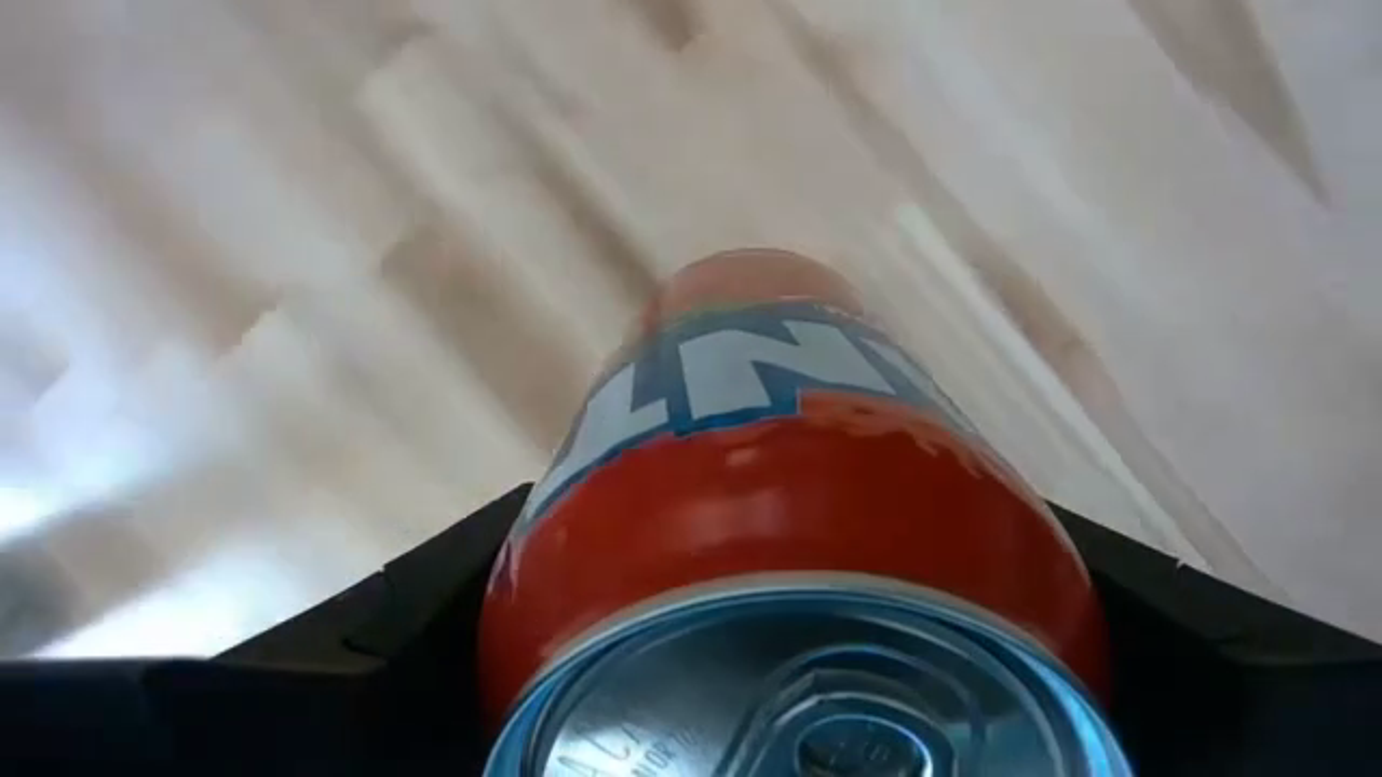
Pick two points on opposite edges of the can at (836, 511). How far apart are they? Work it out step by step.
Physical span ≈ 5.1 cm
Endpoints: (522, 514), (1047, 510)
Apparent span = √((1047 − 522)² + (514 − 510)²) = 525 px
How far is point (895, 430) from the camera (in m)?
0.062
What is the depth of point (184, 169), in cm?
28.0
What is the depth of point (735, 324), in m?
0.088
